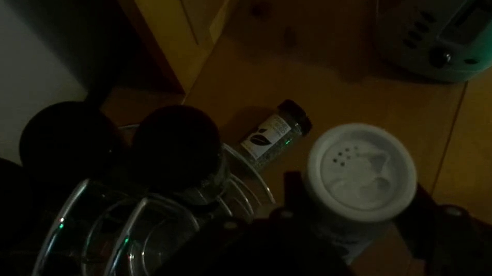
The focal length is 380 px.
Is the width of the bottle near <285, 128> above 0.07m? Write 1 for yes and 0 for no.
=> 0
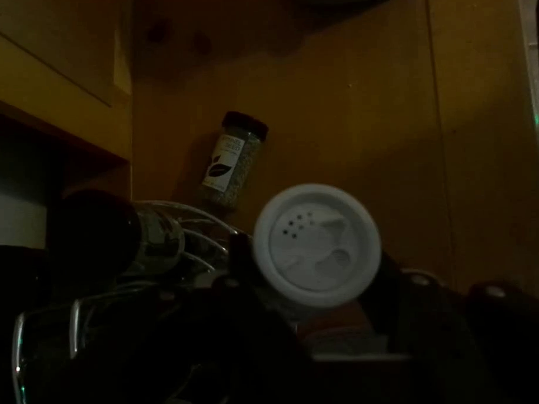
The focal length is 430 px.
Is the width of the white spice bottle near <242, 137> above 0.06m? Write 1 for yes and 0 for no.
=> 0
